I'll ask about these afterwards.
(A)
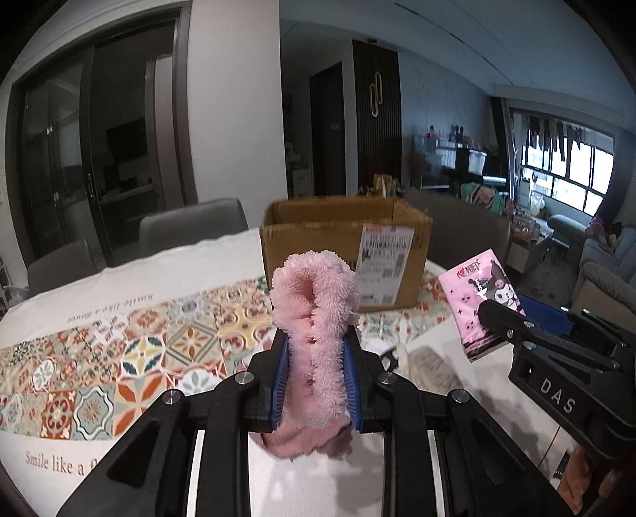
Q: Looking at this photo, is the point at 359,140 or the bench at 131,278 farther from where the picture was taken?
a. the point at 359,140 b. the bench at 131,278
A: a
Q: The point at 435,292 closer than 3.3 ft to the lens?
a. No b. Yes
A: b
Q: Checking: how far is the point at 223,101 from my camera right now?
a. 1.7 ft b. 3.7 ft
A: b
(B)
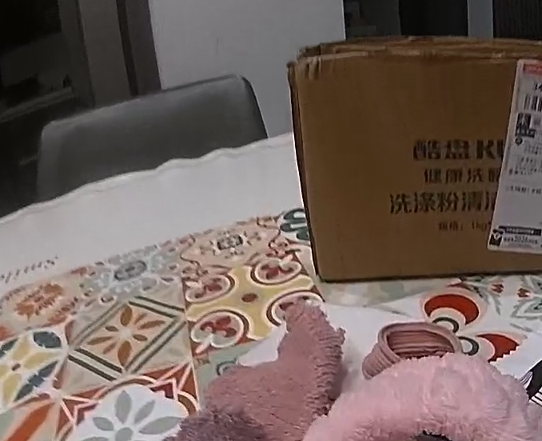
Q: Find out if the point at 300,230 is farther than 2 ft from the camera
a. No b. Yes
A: a
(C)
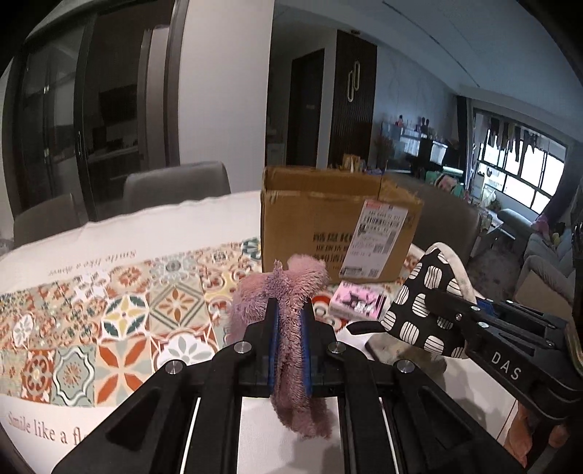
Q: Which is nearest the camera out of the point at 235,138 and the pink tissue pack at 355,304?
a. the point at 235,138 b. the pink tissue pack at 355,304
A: b
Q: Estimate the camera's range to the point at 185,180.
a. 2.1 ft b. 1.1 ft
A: a
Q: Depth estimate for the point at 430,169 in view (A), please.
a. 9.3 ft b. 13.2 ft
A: a
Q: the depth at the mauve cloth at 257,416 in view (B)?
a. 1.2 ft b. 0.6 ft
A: b
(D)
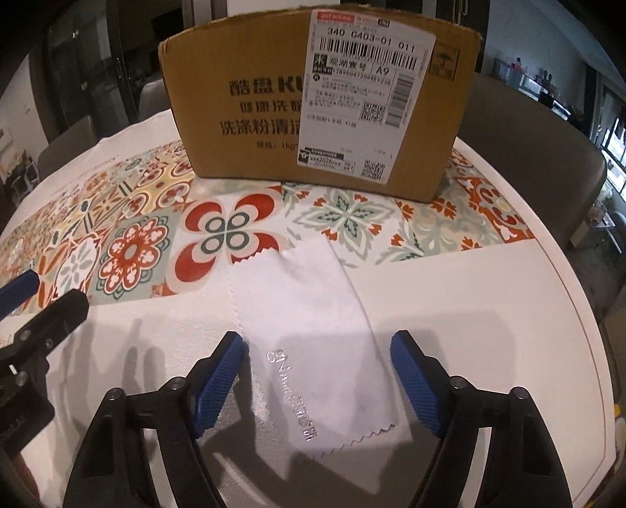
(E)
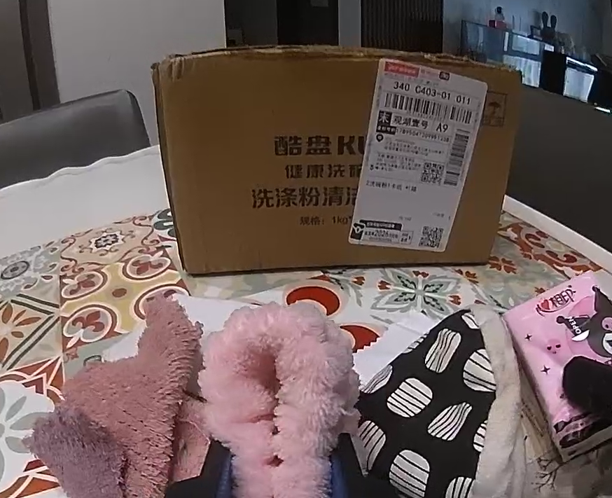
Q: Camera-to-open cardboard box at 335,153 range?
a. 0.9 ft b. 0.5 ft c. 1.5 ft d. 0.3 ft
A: a
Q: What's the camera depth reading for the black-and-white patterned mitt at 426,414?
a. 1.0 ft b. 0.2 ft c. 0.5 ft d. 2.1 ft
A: c
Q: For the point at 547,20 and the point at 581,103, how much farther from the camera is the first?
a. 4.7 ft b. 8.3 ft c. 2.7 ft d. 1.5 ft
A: b
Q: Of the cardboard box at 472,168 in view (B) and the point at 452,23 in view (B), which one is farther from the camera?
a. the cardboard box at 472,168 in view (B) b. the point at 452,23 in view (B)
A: b
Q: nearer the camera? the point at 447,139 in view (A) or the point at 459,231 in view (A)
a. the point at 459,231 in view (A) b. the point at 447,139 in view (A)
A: a
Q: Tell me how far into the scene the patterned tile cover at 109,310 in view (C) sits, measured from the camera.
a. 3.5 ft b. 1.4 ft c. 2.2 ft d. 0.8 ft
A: d
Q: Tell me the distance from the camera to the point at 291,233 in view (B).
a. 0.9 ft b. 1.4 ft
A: b
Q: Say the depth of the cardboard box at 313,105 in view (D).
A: 0.4 ft.
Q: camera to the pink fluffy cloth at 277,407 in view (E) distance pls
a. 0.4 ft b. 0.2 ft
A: a
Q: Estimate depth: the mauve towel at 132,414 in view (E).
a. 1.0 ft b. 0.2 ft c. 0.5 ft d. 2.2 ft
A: c
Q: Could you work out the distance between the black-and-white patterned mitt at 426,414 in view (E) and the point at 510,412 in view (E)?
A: 0.1 ft.
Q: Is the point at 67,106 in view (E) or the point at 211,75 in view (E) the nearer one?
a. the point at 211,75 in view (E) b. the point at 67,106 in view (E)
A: a
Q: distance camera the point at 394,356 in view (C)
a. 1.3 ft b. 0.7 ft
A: b
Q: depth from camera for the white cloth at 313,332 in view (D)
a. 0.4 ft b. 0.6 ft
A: a
